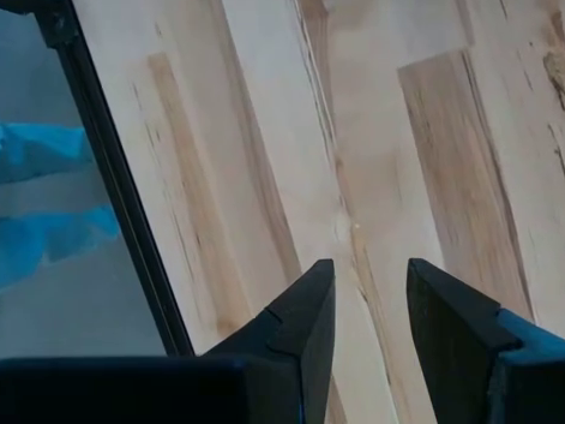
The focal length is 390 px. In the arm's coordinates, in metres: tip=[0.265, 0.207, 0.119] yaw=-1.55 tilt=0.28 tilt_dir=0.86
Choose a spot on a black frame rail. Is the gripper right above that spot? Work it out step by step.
Black frame rail: pixel (59, 34)
Where the gripper would land: (403, 202)
Error right in the picture ≈ -0.216 m
Error up in the picture ≈ 0.104 m
Picture right, in the arm's axes = (cos(yaw), sin(yaw)) = (cos(-1.55), sin(-1.55)) = (0.021, -1.000)
Picture up, in the arm's axes = (-sin(yaw), cos(yaw)) = (1.000, 0.021)
Move = error right * picture right + error up * picture up = -0.216 * (0.021, -1.000) + 0.104 * (1.000, 0.021) = (0.099, 0.218) m
Goal = tip + move = (0.265, 0.207) + (0.099, 0.218) = (0.364, 0.425) m
Distance to move = sqrt(0.099^2 + 0.218^2) = 0.239 m
Lined up (within 0.02 m)? 0.239 >= 0.02, so no
